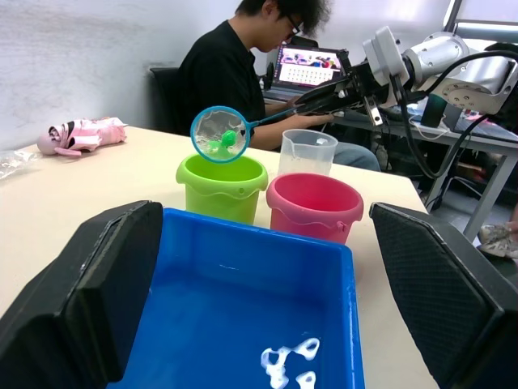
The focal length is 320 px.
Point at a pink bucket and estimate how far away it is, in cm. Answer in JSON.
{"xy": [310, 194], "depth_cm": 42.0}
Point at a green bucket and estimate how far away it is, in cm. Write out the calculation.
Pixel: (222, 190)
Endpoints: (176, 175), (258, 192)
Size in pixels = √((258 - 176)² + (192 - 175)²) = 84 px
Actual size ≈ 10.1 cm
Depth = focal length × actual size / size in pixels = 320 × 10.1 / 84 = 38.5 cm
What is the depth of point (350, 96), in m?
0.389
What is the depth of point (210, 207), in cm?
39.1
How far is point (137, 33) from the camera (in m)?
0.912
